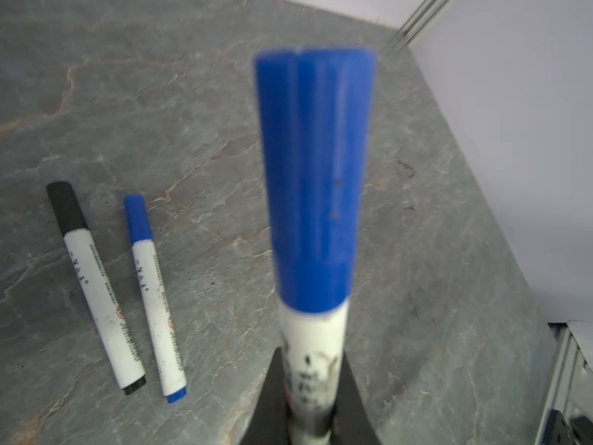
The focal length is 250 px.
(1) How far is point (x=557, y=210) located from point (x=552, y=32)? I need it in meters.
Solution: 0.304 m
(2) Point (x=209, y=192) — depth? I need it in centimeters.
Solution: 23.1 cm
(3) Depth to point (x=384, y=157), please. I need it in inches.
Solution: 15.0 in
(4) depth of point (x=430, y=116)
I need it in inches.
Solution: 19.8 in
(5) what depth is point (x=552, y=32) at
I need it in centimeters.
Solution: 43.2 cm
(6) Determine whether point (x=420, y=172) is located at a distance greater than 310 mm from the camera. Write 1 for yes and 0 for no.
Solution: 1
